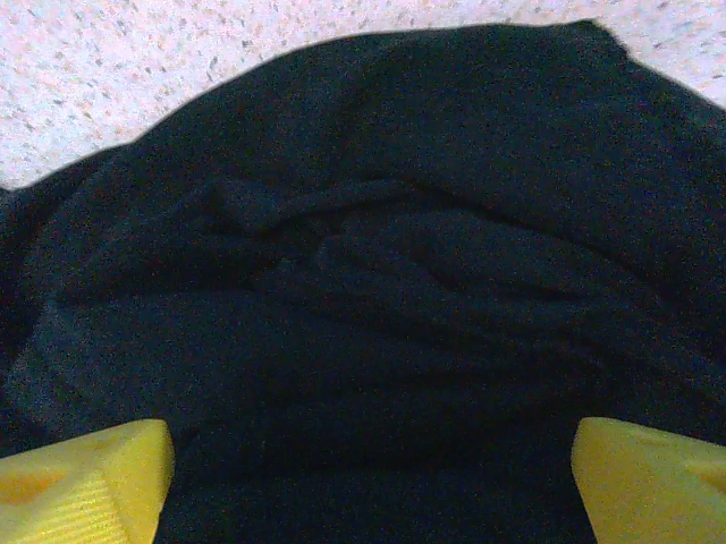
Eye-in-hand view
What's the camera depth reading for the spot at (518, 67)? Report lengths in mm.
145
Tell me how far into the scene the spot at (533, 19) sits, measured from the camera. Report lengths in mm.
196
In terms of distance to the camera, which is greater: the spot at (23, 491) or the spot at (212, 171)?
spot at (212, 171)
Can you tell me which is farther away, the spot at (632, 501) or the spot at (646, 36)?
spot at (646, 36)
